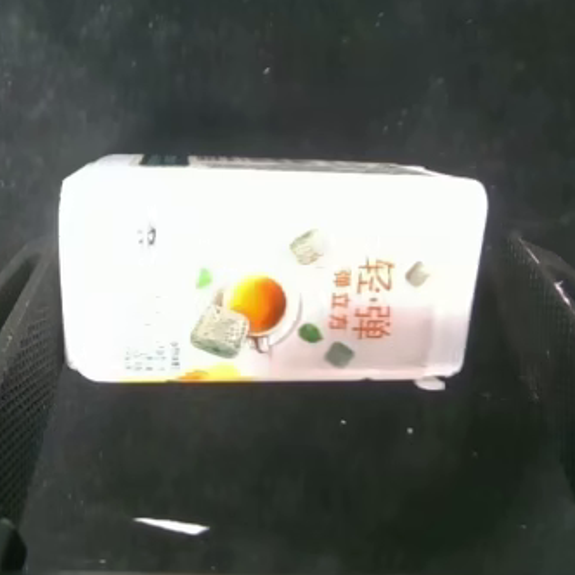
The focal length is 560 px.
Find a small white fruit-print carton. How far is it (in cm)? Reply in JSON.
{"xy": [269, 272], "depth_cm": 10.3}
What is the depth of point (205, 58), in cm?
13.0
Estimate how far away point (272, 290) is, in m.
0.10
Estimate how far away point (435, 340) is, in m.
0.11
